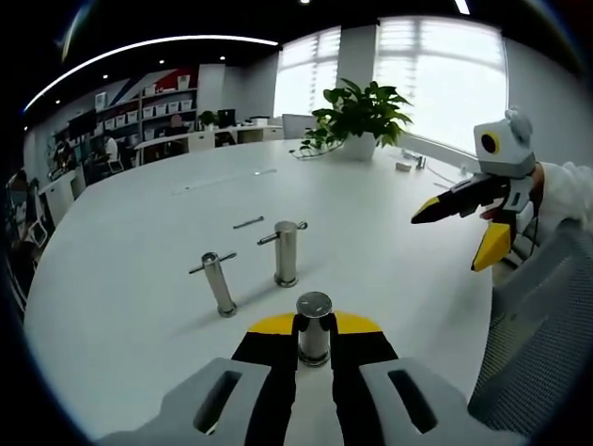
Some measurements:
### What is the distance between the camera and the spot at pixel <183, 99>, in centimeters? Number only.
368.5

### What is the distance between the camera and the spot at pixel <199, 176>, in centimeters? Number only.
51.2

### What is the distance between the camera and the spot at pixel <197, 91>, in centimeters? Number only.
380.5

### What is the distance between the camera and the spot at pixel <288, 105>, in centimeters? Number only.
359.0

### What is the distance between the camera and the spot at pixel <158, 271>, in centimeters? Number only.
19.5

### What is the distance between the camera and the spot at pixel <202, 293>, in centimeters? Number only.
17.9

